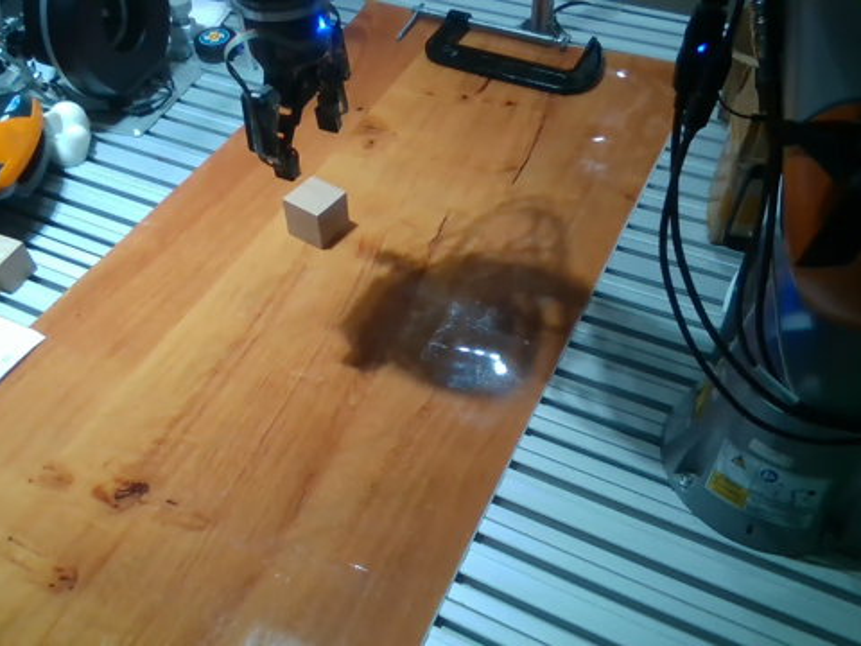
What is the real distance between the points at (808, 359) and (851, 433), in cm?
6.7
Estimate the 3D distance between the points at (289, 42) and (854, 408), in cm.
55.6
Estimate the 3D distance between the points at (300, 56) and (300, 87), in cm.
3.9
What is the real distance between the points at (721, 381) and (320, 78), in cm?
46.1
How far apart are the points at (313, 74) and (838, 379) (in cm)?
53.1
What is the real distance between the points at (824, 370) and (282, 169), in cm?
51.2
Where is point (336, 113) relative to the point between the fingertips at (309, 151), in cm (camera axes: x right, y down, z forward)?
2.7, -4.0, 0.6
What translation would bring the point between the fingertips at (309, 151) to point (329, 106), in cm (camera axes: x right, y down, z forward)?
2.0, -4.7, 0.4
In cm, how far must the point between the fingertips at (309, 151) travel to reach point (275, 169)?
5.7
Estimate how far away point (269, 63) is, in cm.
73.6
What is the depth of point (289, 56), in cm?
72.8
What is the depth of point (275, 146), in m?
0.767
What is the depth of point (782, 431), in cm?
67.5
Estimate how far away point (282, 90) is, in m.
0.753
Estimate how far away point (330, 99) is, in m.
0.845
